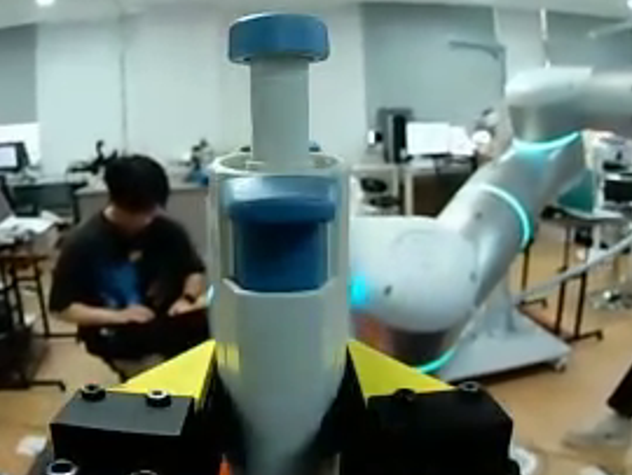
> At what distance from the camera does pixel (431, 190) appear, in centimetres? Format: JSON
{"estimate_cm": 539.2}
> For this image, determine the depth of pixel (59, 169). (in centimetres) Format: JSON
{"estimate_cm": 494.4}
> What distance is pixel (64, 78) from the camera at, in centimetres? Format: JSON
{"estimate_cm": 473.2}
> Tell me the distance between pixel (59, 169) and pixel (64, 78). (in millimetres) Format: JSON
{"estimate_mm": 1020}
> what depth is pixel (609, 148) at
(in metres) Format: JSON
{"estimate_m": 4.668}
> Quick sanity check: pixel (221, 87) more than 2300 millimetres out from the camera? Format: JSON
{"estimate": true}
